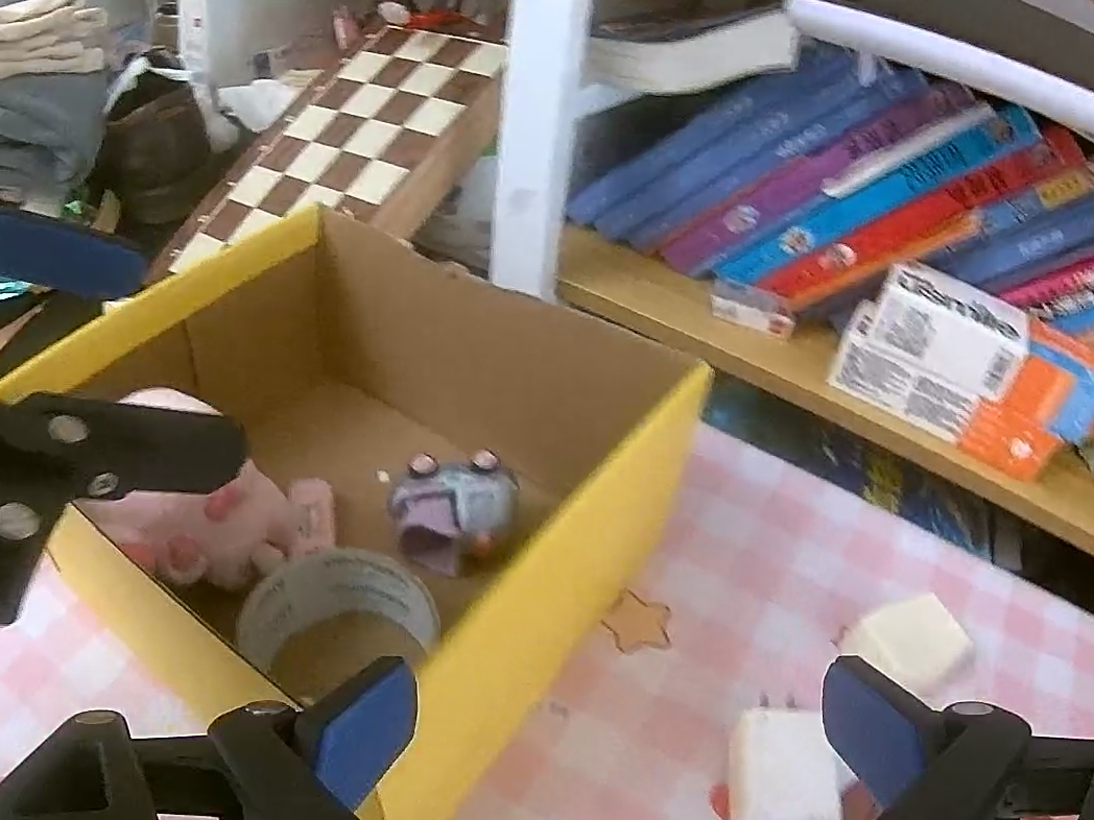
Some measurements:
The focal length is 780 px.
With respect to the pink plush, the white cube at (908, 640) is positioned to the right in the frame.
To reach the purple toy car, the white cube at (908, 640) would have to move horizontally in the image, toward the left.
The displacement taking the white plug block at (783, 775) to the white cube at (908, 640), expressed in the camera's left/right, up/down and forward/back, is 7 cm to the right, 4 cm up and 6 cm forward.
